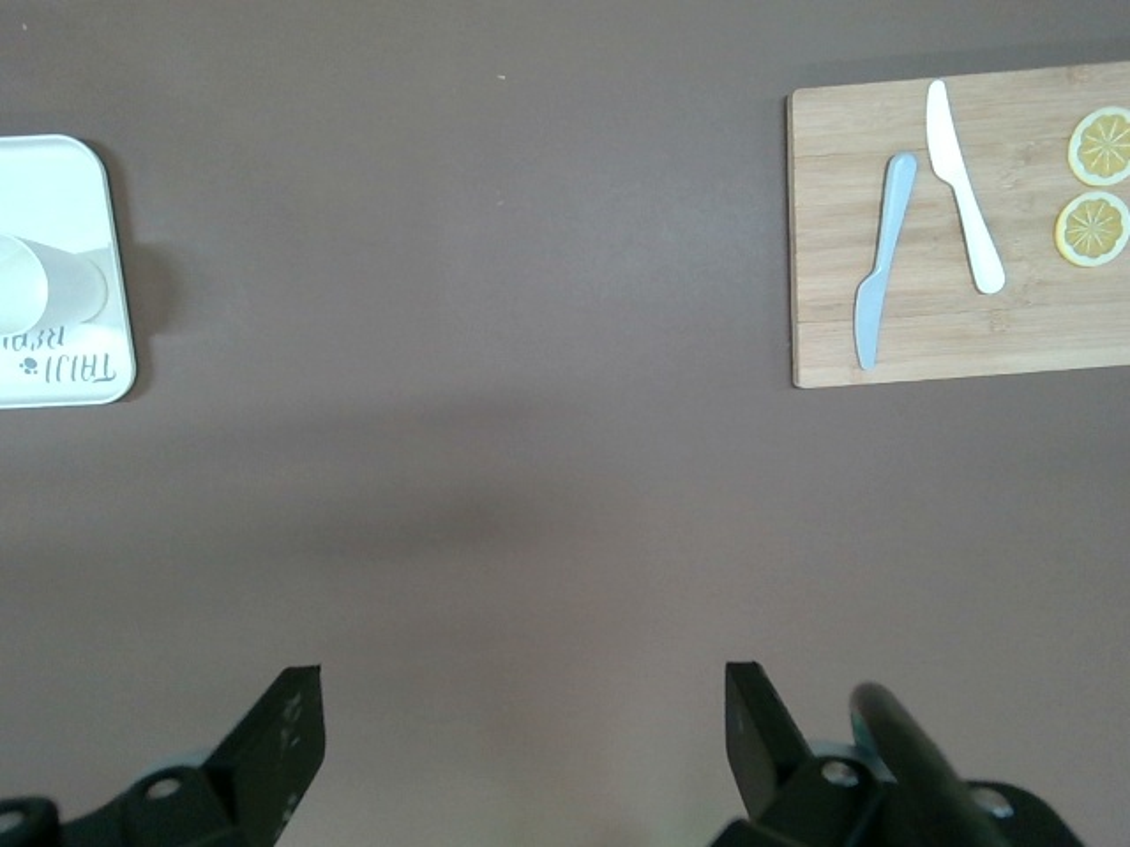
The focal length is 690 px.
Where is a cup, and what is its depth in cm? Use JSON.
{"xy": [36, 281], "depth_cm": 50.5}
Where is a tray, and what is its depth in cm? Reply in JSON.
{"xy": [53, 186], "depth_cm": 56.1}
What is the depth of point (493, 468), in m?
0.601
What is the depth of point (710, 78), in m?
0.545
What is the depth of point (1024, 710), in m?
0.633
